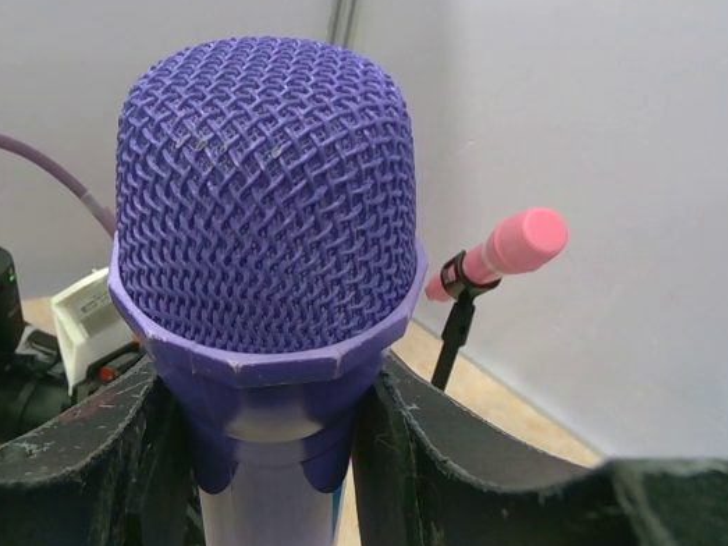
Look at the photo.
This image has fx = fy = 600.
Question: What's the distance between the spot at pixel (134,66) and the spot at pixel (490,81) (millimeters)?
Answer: 442 millimeters

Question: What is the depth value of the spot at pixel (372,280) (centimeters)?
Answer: 8.3 centimeters

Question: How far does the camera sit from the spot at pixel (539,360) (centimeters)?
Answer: 78.0 centimeters

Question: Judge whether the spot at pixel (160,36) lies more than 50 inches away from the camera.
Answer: no

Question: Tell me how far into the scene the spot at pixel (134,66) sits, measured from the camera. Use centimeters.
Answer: 70.8 centimeters

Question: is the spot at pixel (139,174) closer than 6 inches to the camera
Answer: yes

